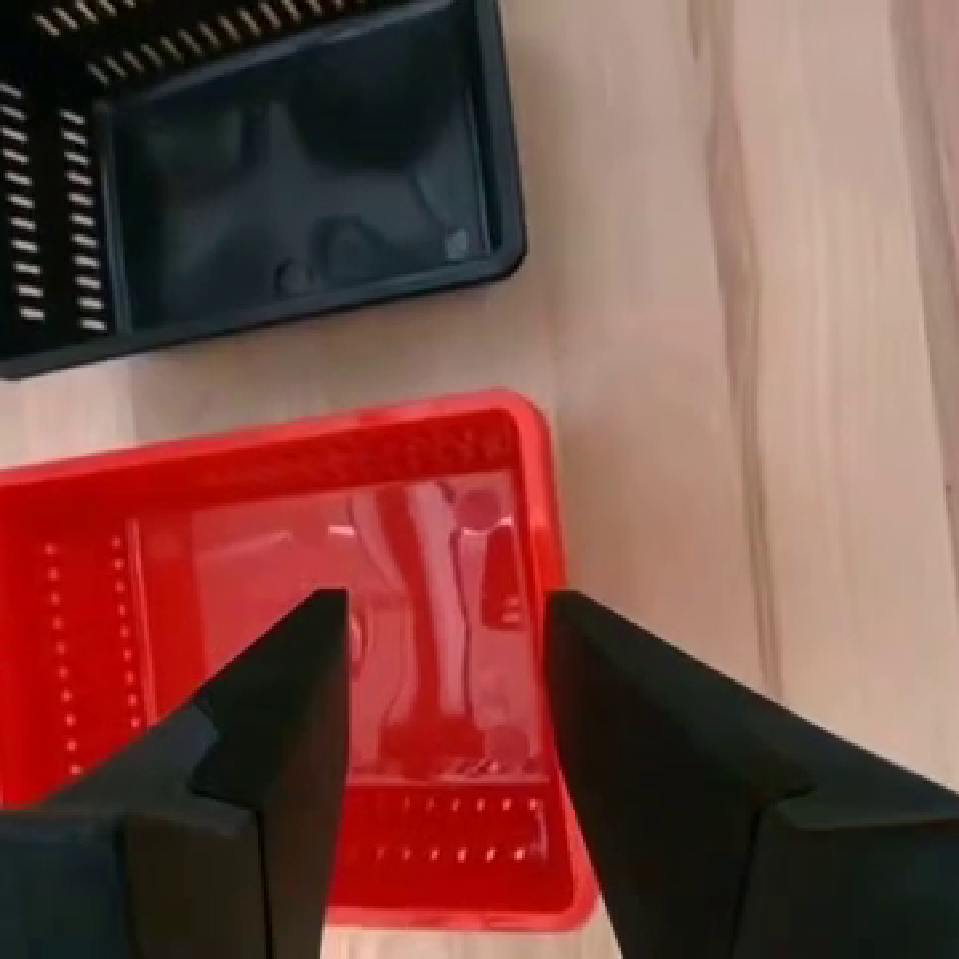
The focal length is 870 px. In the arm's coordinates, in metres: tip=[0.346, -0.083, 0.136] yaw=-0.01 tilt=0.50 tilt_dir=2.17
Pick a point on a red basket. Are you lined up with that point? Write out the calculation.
Red basket: pixel (145, 550)
Spot straight below the gripper: (560, 582)
Error right in the image ≈ -0.125 m
Error up in the image ≈ 0.009 m
Image right, in the arm's axes = (cos(yaw), sin(yaw)) = (cos(-0.01), sin(-0.01)) = (1.000, -0.010)
Image up, in the arm's axes = (-sin(yaw), cos(yaw)) = (0.010, 1.000)
Move = error right * image right + error up * image up = -0.125 * (1.000, -0.010) + 0.009 * (0.010, 1.000) = (-0.125, 0.010) m
New position = tip + move = (0.346, -0.083) + (-0.125, 0.010) = (0.221, -0.073) m
Distance to move = sqrt((-0.125)^2 + 0.010^2) = 0.125 m
Lined up (within 0.02 m)? 0.125 >= 0.02, so no
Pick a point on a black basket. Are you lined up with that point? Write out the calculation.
Black basket: pixel (241, 158)
Spot straight below the gripper: (560, 582)
Error right in the image ≈ -0.095 m
Error up in the image ≈ 0.133 m
Image right, in the arm's axes = (cos(yaw), sin(yaw)) = (cos(-0.01), sin(-0.01)) = (1.000, -0.010)
Image up, in the arm's axes = (-sin(yaw), cos(yaw)) = (0.010, 1.000)
Move = error right * image right + error up * image up = -0.095 * (1.000, -0.010) + 0.133 * (0.010, 1.000) = (-0.094, 0.134) m
New position = tip + move = (0.346, -0.083) + (-0.094, 0.134) = (0.252, 0.051) m
Distance to move = sqrt((-0.094)^2 + 0.134^2) = 0.164 m
Lined up (within 0.02 m)? 0.164 >= 0.02, so no
